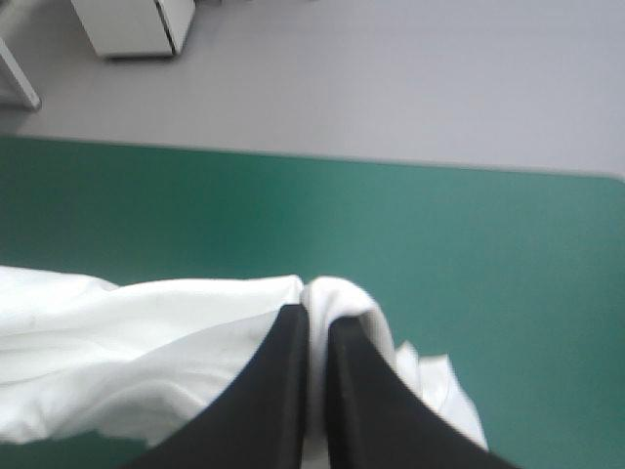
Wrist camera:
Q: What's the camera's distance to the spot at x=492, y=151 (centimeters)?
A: about 178.2 centimeters
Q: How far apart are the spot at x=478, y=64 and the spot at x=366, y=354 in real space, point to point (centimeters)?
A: about 222.7 centimeters
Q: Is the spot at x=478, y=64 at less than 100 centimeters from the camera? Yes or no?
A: no
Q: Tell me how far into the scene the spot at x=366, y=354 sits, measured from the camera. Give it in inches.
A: about 3.6 inches
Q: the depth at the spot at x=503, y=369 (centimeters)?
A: about 54.9 centimeters
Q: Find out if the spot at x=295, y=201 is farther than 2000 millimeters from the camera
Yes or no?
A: no
